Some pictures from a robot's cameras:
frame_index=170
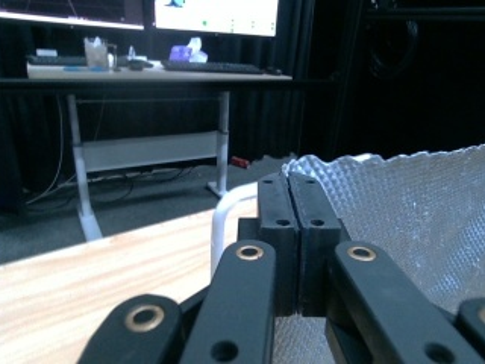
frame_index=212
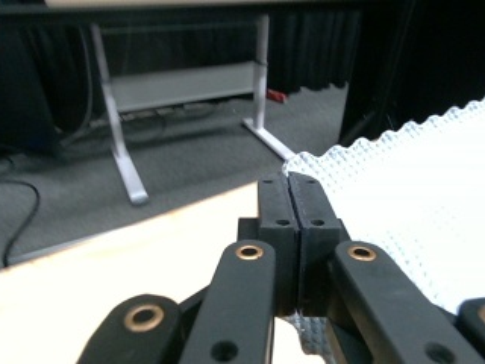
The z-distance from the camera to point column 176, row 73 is 150 centimetres.
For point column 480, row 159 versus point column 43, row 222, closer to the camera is point column 480, row 159.
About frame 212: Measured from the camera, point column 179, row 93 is 155 centimetres away.
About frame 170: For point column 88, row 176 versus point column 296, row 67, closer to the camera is point column 88, row 176.
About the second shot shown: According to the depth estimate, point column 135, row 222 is 126 centimetres from the camera.
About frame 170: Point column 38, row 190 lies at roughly 178 centimetres from the camera.
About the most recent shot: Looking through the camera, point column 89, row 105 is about 166 centimetres away.
